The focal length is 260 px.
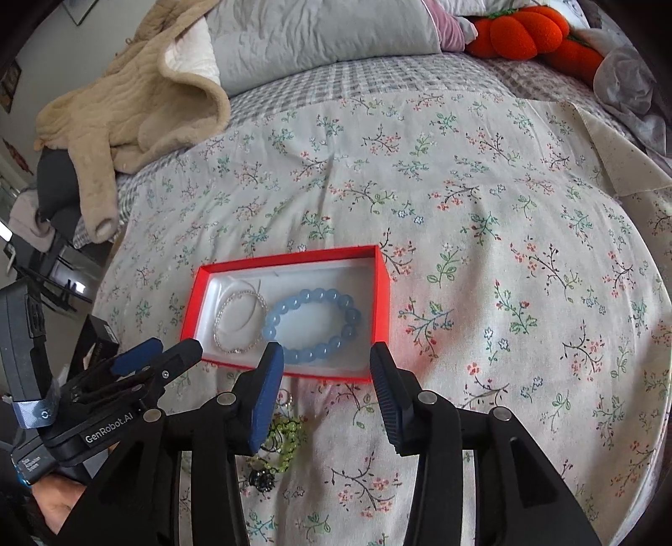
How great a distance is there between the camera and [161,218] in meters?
0.451

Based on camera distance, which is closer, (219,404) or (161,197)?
(219,404)

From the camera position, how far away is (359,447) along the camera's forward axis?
0.174 metres

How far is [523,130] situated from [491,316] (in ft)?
1.008

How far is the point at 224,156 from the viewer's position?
16.14 inches

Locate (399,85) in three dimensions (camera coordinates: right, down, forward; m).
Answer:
(0.121, -0.340, 0.333)

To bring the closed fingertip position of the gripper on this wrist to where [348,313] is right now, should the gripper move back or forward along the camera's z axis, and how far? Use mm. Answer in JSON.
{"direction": "forward", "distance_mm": 55}

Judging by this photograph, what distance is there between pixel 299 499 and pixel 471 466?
0.465ft

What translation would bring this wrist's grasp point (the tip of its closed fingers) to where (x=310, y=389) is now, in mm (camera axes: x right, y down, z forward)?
(-17, 54, 80)

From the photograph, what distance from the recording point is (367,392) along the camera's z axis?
0.633 ft

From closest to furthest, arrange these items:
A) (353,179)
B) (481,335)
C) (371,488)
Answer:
(371,488), (481,335), (353,179)

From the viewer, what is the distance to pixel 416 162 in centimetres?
30.2

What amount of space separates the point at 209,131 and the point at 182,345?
46.1 cm

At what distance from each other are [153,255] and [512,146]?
601 mm

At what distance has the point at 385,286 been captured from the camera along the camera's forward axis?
0.657 ft

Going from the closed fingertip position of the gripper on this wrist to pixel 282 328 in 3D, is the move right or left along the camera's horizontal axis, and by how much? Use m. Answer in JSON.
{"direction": "left", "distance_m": 0.038}

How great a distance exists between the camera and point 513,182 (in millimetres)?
233

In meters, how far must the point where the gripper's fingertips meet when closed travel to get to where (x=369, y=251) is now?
0.088

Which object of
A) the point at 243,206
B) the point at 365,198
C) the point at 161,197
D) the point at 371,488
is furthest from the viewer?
the point at 161,197

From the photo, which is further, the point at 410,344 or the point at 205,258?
the point at 205,258

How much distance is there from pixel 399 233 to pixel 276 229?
14.3 centimetres

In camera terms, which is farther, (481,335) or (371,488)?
(481,335)

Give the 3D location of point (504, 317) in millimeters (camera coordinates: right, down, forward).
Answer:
(149, 28, 182)

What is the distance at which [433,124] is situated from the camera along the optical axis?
0.303m

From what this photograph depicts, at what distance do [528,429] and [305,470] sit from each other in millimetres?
187

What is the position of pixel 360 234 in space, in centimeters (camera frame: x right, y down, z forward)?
(3.2, -5.0, 25.8)

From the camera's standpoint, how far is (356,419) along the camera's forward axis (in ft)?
0.604
